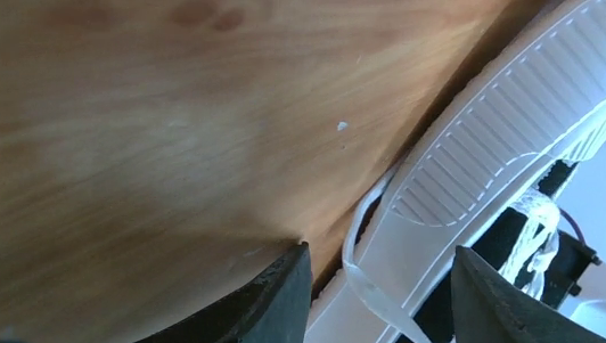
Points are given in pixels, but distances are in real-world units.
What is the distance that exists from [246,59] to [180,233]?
0.036m

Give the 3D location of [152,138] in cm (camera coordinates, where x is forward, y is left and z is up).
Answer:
(6.6, 1.9, 0.4)

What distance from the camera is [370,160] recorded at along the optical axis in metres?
0.141

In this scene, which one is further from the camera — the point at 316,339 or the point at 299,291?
the point at 316,339

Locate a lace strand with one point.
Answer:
(394,315)

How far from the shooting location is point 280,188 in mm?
109

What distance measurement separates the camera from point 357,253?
0.171m

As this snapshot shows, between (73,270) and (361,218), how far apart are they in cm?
10.8

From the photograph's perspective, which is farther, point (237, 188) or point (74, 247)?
point (237, 188)

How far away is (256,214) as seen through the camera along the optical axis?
10.9cm

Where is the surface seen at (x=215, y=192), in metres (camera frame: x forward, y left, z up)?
(0.089, 0.015, -0.004)

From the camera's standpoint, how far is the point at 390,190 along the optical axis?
163 mm

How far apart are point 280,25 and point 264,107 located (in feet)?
0.053

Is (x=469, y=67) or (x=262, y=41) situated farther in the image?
(x=469, y=67)

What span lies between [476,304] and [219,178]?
0.059m

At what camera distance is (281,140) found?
3.63 inches

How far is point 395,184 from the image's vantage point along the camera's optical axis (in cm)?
16.1

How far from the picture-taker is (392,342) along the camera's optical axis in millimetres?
177
